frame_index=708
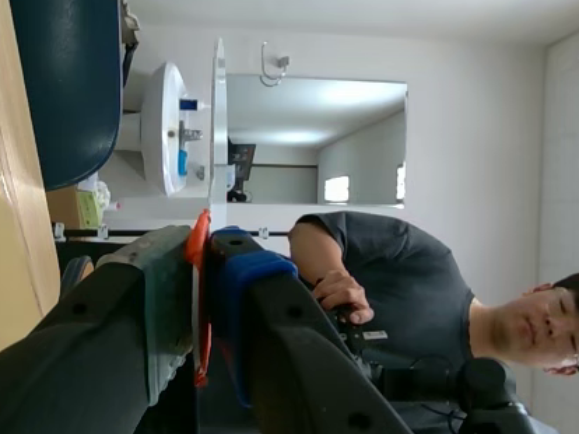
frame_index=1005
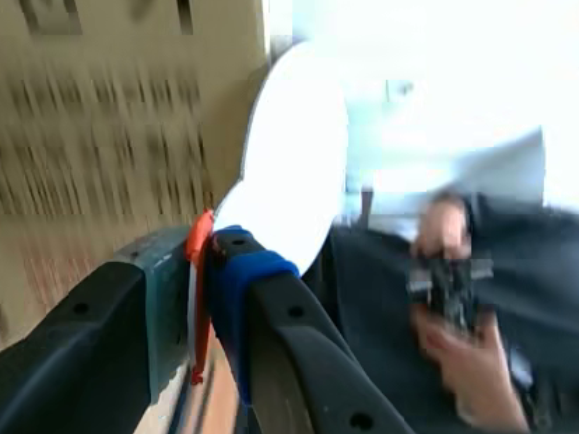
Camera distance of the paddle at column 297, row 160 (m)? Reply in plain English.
The depth at the paddle at column 297, row 160 is 0.17 m.
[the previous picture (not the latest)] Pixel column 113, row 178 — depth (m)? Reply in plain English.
The range from the camera to pixel column 113, row 178 is 2.49 m.
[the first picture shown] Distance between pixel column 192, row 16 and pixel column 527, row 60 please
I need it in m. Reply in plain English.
Straight-line distance, pixel column 192, row 16 to pixel column 527, row 60: 1.61 m.
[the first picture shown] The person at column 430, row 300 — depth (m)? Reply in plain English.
In camera coordinates, the person at column 430, row 300 has a depth of 1.08 m.
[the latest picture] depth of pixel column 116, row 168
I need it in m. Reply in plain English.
Pixel column 116, row 168 lies at roughly 0.15 m from the camera.
